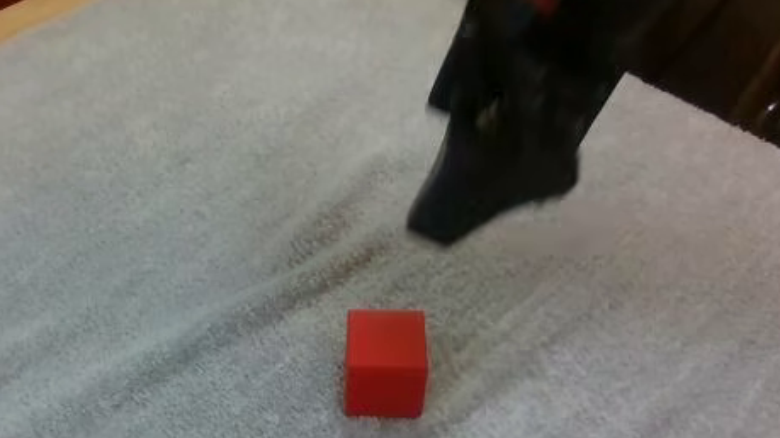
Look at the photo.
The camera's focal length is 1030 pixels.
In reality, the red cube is 42 millimetres wide.
